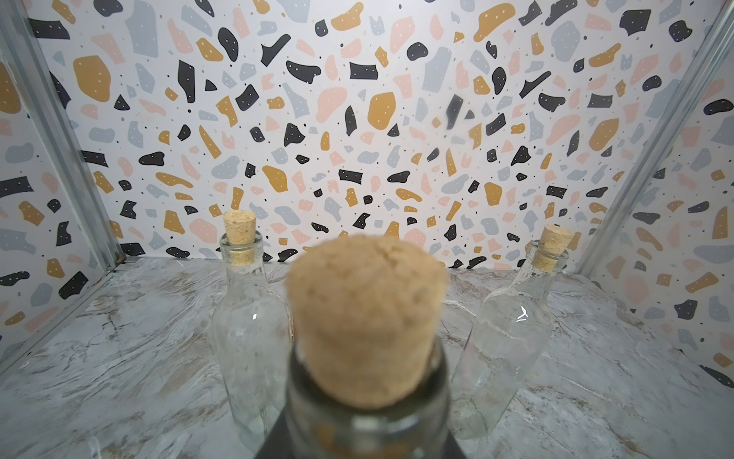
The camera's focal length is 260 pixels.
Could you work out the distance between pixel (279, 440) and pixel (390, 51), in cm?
Roughly 54.6 cm.
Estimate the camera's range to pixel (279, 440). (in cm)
Roughly 6.4 cm.
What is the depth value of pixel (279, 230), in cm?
Roughly 59.8 cm.
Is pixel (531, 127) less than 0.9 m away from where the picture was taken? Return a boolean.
True
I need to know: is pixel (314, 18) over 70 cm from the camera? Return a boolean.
False
